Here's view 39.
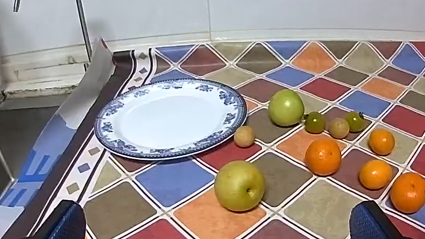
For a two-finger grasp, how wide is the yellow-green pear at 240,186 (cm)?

4.9

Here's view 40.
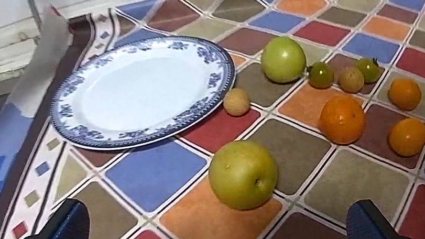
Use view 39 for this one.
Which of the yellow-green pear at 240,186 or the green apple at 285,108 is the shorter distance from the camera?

yellow-green pear

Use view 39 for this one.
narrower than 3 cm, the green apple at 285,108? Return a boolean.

False

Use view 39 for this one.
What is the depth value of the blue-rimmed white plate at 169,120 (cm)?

46.0

